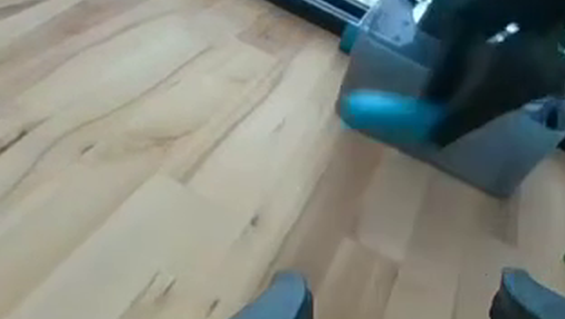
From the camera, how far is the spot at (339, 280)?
Roughly 372 mm
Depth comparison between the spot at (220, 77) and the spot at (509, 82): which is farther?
The spot at (220, 77)
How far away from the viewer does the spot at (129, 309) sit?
Roughly 311 mm
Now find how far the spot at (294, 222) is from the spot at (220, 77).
Roughly 171 mm
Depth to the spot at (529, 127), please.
Roughly 456 mm
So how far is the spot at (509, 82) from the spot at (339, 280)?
Roughly 159 mm
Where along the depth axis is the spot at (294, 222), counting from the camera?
Roughly 401 mm
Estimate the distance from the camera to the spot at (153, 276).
Roughly 332 mm
